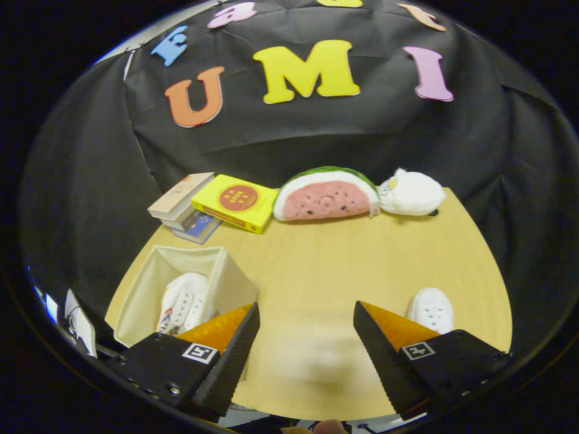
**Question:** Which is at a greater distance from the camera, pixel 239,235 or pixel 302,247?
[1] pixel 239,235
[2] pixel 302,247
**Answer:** 1

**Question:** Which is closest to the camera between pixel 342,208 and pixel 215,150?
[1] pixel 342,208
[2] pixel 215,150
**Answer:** 1

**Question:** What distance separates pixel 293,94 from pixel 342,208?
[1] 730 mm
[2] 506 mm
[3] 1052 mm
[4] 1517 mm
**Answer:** 2

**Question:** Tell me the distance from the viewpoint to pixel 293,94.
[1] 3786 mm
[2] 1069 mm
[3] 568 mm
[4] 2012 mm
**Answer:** 3

